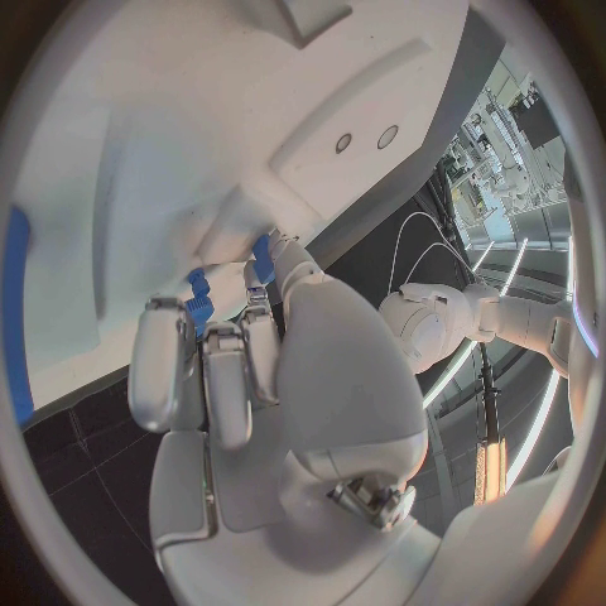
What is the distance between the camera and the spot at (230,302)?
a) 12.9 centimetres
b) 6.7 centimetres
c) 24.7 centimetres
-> c
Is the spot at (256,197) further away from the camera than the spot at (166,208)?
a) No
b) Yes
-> b
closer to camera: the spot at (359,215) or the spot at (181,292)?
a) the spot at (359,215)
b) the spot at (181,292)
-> b
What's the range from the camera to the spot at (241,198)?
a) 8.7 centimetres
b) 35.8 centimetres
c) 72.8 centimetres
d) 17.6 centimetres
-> a
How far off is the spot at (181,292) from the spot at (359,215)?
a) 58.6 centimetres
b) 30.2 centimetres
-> b
